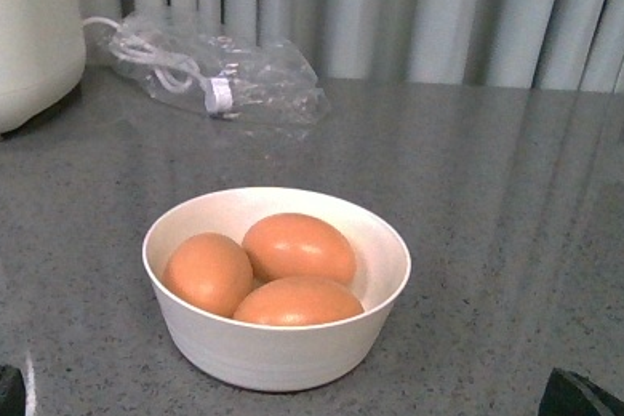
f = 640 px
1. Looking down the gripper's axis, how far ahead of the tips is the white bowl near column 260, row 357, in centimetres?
It's 12.0 centimetres.
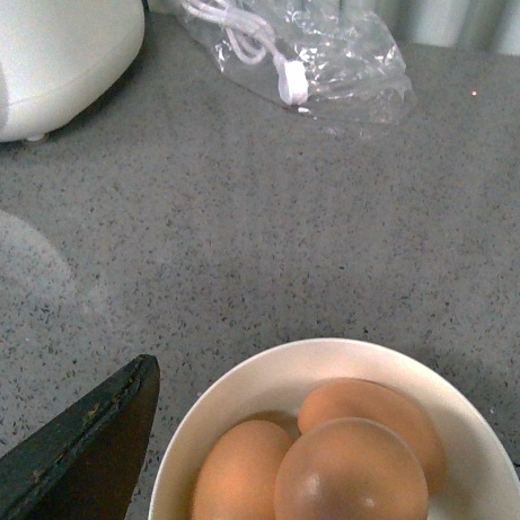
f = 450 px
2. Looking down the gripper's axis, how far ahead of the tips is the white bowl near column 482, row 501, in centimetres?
It's 1.6 centimetres.
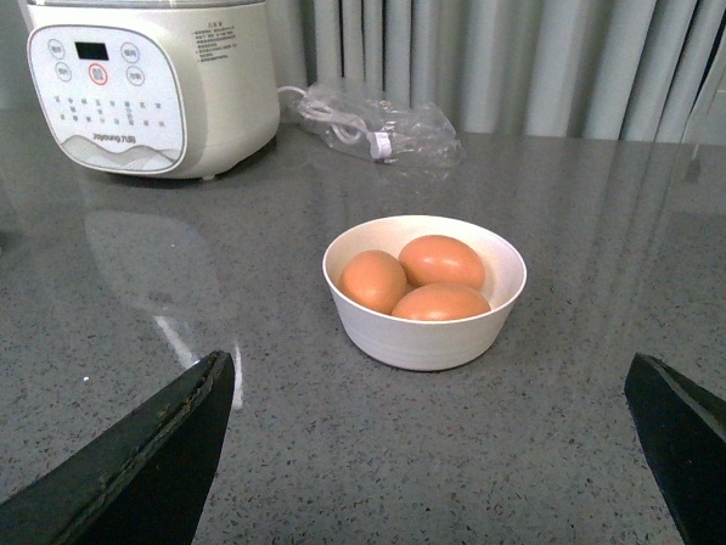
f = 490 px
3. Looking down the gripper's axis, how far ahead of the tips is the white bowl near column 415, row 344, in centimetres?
It's 12.0 centimetres.
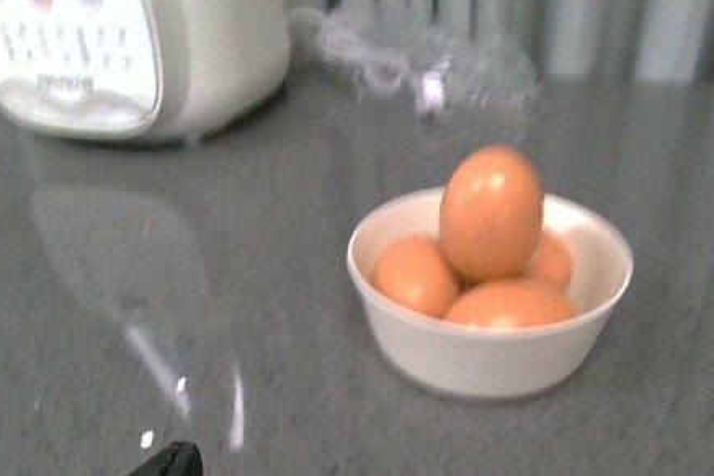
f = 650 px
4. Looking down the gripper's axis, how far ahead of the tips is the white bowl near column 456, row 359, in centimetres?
It's 12.9 centimetres.
